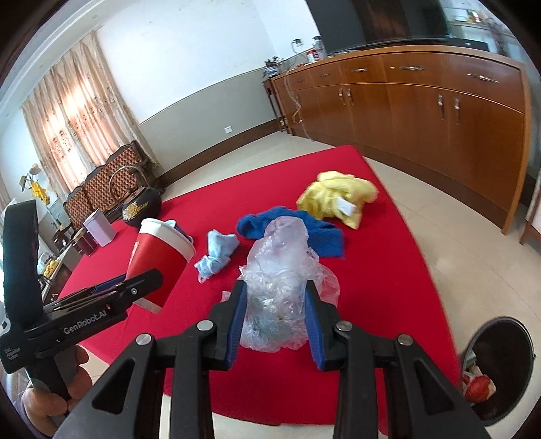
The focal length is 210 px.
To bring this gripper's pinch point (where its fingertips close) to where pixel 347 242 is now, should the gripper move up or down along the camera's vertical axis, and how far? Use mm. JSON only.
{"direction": "up", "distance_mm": 24}

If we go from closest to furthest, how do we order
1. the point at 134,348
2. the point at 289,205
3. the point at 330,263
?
the point at 134,348 < the point at 330,263 < the point at 289,205

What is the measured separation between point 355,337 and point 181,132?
2871 millimetres

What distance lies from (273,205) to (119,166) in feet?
8.933

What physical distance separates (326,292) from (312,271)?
2.0cm

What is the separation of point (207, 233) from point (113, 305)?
0.955ft

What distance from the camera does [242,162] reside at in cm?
208.8

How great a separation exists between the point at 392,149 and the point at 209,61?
2.461 m

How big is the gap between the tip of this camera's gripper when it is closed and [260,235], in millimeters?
163

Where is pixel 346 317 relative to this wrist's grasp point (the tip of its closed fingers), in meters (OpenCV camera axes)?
(0.068, 0.044, 0.047)

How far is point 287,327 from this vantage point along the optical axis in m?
0.111

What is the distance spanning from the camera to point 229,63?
200.7 centimetres

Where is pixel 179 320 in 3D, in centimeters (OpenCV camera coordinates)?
(-12.7, 11.8, 24.2)

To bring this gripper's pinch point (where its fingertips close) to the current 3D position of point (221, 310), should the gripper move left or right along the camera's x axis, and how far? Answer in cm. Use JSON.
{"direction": "left", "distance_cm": 2.5}

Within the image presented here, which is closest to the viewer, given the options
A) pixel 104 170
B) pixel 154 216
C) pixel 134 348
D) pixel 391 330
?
pixel 134 348

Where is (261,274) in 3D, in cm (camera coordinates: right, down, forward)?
(-0.7, 2.5, 12.3)

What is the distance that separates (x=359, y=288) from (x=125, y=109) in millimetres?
3067

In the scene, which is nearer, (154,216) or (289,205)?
(289,205)

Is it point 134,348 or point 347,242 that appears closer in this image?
point 134,348

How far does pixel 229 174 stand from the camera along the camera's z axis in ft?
6.461

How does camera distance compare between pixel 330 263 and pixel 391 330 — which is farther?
pixel 330 263

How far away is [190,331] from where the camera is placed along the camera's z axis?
72 mm

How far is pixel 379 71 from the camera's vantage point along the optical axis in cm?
75.1

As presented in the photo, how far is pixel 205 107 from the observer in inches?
87.39

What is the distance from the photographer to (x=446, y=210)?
2.432 ft

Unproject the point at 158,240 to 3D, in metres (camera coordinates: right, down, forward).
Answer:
(-0.107, 0.008, 0.173)

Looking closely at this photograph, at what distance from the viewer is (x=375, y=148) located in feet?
3.892
